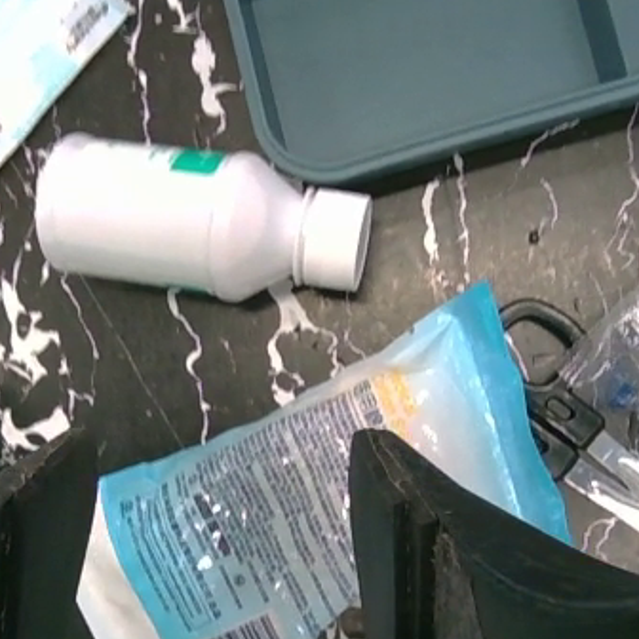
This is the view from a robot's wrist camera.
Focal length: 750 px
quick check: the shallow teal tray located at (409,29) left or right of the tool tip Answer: right
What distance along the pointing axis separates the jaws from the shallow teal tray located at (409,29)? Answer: about 6.2 in
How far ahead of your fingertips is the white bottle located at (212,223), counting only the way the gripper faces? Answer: about 3.4 in
